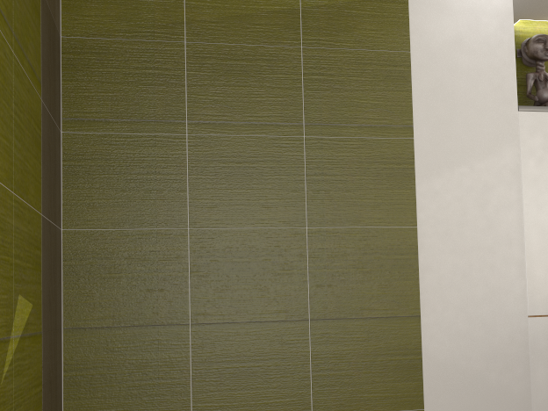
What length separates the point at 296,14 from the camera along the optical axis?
362cm

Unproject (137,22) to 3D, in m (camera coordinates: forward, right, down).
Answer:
(3.52, -0.59, -0.80)

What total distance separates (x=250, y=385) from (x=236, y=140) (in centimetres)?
108

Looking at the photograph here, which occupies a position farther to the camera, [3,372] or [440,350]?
[440,350]

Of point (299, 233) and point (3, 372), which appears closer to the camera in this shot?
point (3, 372)

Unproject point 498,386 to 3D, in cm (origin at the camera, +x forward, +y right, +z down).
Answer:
(352, 104, 85)

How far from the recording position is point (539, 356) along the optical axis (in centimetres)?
357

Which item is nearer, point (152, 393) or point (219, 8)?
point (152, 393)

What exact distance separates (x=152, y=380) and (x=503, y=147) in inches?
76.7

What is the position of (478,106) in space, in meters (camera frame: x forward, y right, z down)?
(3.69, 0.98, -0.47)

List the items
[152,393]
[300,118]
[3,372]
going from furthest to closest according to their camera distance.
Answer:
1. [300,118]
2. [152,393]
3. [3,372]

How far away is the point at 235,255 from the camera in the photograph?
135 inches

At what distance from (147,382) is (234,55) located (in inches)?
58.4

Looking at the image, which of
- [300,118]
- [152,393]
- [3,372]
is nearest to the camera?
[3,372]

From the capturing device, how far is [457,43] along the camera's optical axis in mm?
3719

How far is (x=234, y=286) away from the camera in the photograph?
11.2 feet

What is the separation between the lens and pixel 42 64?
294cm

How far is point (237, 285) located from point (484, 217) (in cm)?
121

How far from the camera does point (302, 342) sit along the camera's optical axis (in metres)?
3.43

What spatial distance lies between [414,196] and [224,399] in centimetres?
125

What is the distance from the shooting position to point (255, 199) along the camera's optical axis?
3.49m

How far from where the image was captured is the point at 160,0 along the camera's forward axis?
3547 millimetres

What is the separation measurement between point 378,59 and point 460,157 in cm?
60
